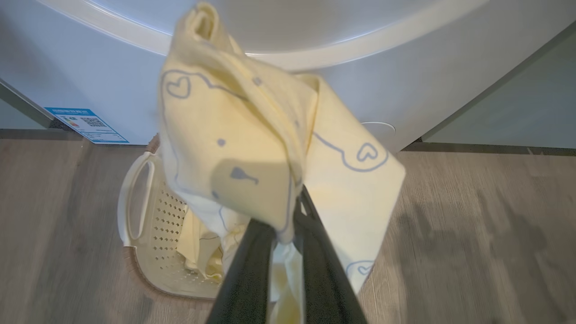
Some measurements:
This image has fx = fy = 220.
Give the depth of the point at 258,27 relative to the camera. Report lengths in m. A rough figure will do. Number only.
0.21
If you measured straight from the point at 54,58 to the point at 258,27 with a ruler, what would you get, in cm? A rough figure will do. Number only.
21
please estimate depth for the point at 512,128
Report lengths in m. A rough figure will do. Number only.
0.37
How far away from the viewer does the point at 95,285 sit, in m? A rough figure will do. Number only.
0.35
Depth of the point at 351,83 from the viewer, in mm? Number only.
258
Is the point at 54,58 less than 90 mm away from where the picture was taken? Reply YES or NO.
NO
